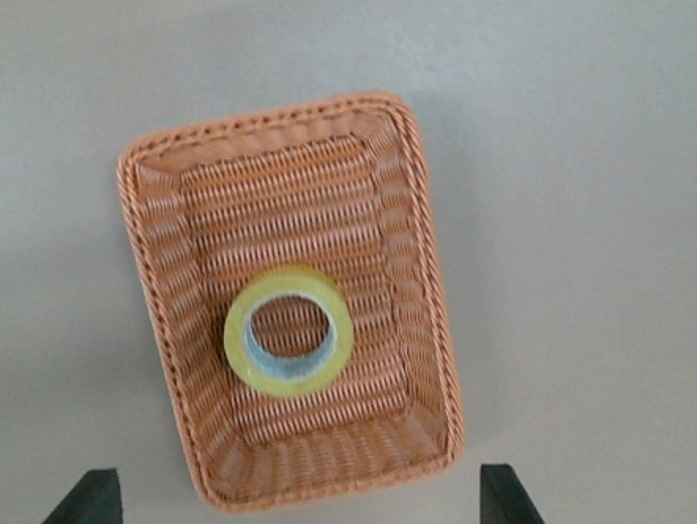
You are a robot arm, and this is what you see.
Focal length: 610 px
From the viewpoint of this photo, the point at (502, 185) is 55.8 centimetres away.
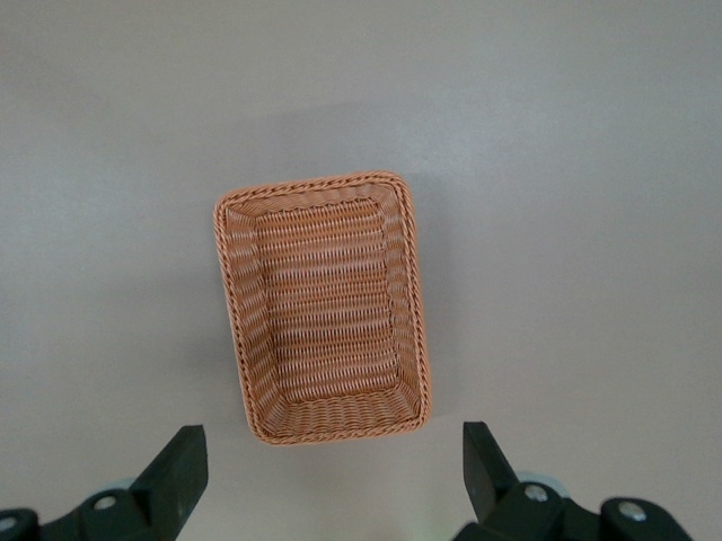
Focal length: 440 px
From the viewpoint of this photo, the point at (482, 114) is 56.4 centimetres away.
